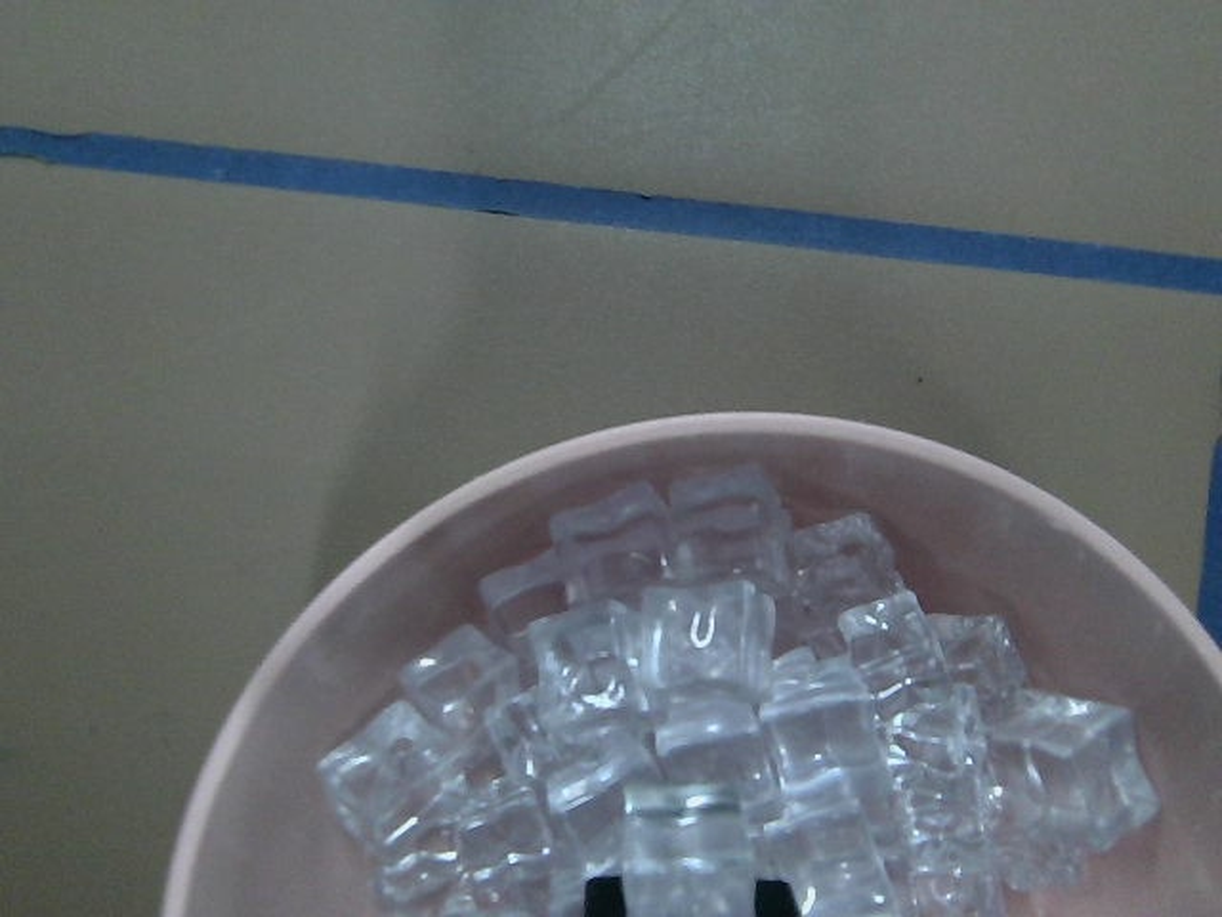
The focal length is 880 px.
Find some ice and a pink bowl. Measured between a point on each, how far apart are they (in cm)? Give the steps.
Ice: at (690, 860), depth ≈ 14.9 cm
Pink bowl: at (986, 543), depth ≈ 17.4 cm
Difference in the image plane ≈ 7.9 cm
Depth difference = 17.4 − 14.9 = 2.5 cm
Distance = √(difference in the image plane² + depth difference²) = √(7.9² + 2.5²) = 8.3 cm
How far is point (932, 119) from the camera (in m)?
0.248
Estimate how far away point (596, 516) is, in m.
0.191
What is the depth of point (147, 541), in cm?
24.8
